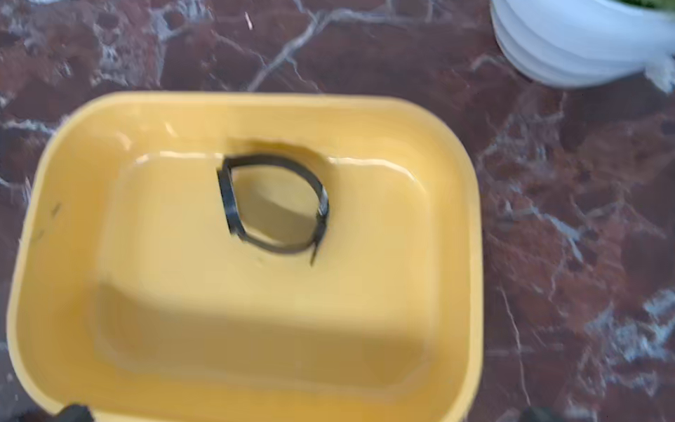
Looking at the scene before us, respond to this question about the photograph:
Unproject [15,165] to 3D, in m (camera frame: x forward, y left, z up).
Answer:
(0.333, 0.240, 0.032)

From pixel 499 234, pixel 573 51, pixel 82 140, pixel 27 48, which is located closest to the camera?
pixel 573 51

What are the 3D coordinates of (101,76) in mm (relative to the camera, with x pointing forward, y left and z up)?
(340, 181, 95)

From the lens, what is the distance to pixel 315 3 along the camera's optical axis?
0.338 m

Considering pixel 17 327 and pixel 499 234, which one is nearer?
pixel 17 327

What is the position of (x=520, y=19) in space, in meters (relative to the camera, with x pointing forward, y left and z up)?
(0.254, -0.097, 0.097)

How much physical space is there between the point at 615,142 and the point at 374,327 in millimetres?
186

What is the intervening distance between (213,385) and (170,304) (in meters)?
0.054

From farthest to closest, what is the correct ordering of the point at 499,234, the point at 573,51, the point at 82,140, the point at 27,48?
the point at 27,48 > the point at 499,234 > the point at 82,140 > the point at 573,51

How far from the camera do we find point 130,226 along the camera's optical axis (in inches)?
12.41

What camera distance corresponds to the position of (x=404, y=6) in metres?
0.333

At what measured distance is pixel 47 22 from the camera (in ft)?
1.151

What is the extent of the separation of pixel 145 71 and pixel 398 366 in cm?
25.8

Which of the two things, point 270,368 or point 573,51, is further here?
point 270,368

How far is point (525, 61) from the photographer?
0.295 metres

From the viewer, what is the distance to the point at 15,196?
33.0cm

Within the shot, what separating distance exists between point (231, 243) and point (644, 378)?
0.250 m

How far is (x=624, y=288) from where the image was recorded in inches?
11.74

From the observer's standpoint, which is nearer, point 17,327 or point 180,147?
point 17,327

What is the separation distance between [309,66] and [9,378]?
280 mm

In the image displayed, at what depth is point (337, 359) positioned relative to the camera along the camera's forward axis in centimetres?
29.6

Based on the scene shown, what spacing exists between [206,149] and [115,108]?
0.217 ft

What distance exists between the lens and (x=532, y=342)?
0.973 feet
